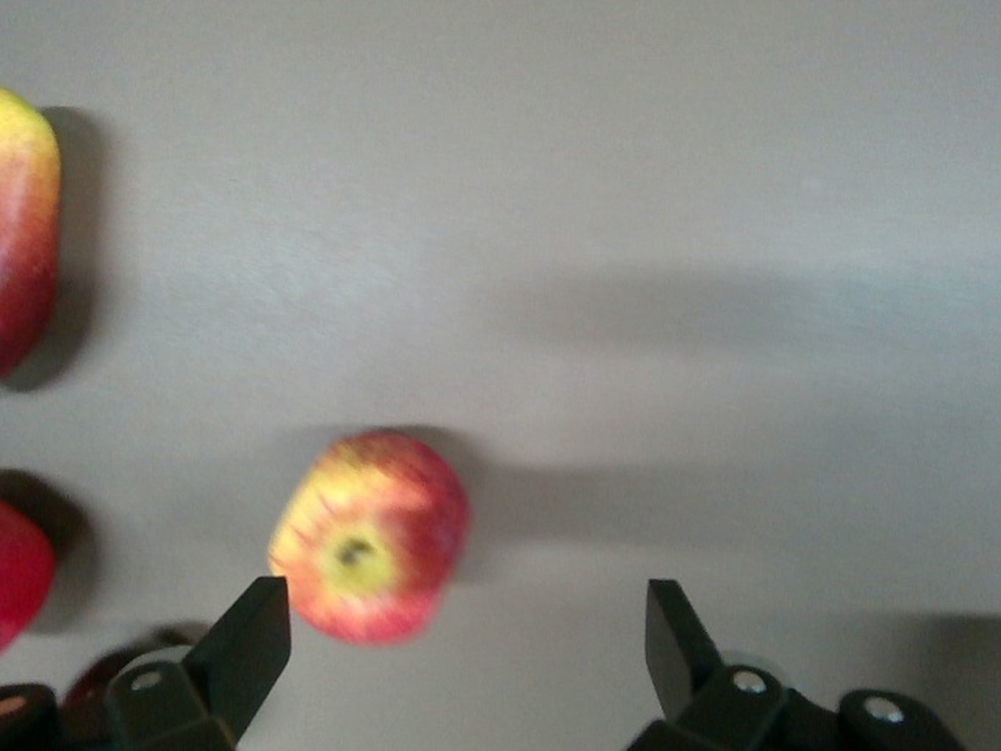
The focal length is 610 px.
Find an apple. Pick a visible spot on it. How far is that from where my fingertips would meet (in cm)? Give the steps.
Where the fingertips would meet: at (467, 611), depth: about 16.4 cm
Apple: at (373, 535), depth: about 20.1 cm
Ahead = object depth - fingertip depth = 20.1 - 16.4 = 3.7 cm
Right of the fingertips: about -3.4 cm
Down from the fingertips: about -1.1 cm
Total distance = sqrt(ahead^2 + right^2 + down^2) = sqrt(3.7^2 + (-3.4)^2 + (-1.1)^2) = 5.1 cm
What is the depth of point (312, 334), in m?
0.25
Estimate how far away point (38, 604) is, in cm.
24.7
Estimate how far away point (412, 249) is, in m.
0.25
